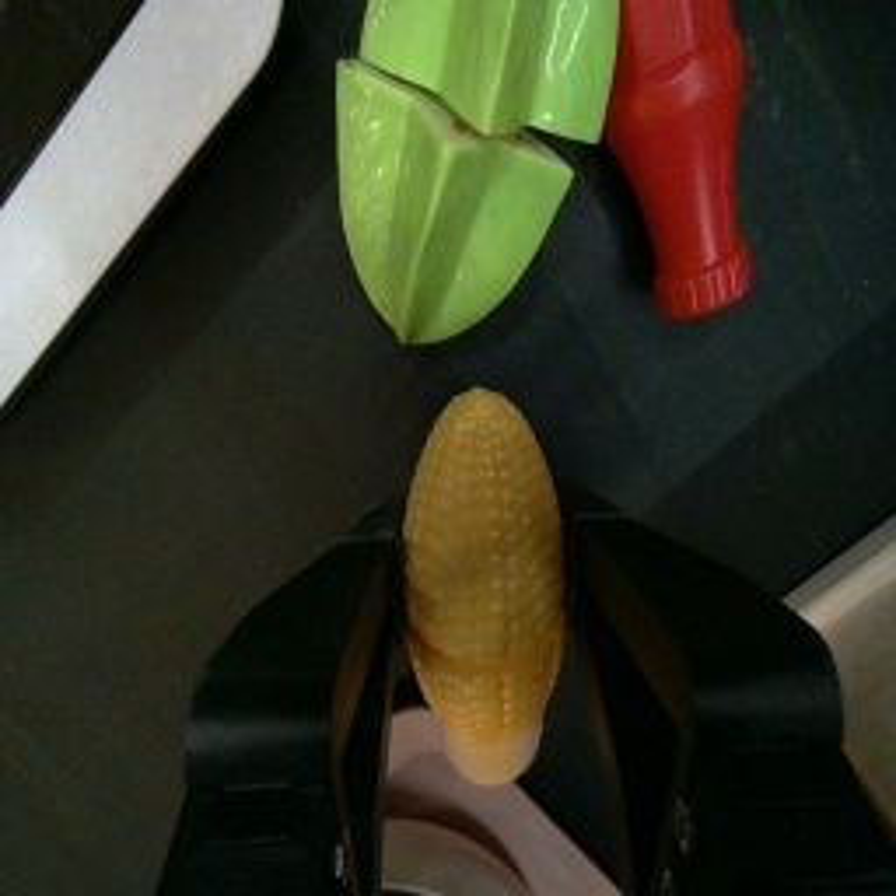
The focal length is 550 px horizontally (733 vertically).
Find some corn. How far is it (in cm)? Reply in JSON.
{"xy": [484, 495], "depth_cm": 11.5}
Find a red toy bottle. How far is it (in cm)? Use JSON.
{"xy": [687, 145], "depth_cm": 11.7}
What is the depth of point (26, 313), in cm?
12.3
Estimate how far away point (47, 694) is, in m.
0.187
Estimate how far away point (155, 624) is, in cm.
17.8
